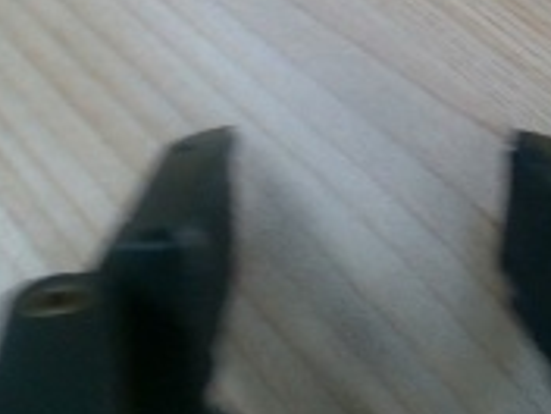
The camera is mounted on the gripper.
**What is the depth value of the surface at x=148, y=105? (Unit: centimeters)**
Roughly 12.3 cm

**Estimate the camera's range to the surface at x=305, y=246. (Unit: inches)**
Roughly 4.4 in

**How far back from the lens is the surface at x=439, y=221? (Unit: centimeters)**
Roughly 11.3 cm

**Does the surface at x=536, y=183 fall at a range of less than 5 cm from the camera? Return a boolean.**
False

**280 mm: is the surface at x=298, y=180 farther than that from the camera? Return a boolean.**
False

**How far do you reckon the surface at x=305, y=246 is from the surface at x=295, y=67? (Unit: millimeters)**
Roughly 35 mm

